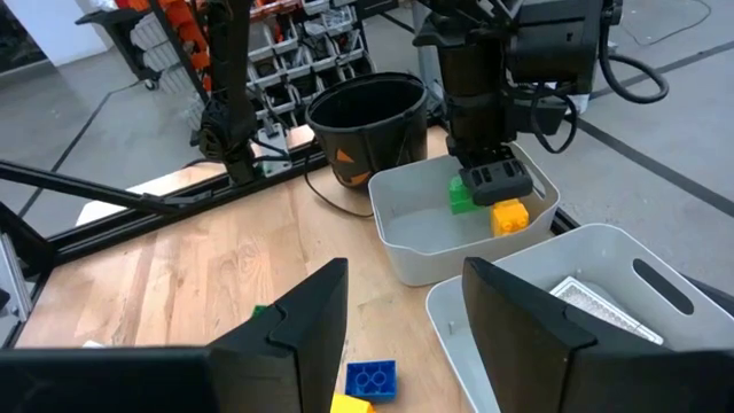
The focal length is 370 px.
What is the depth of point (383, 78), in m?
0.583
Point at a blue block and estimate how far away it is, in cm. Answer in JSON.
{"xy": [371, 374], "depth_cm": 35.8}
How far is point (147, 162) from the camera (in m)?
2.654
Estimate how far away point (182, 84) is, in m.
2.433
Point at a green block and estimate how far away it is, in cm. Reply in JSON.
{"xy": [457, 196], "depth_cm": 45.8}
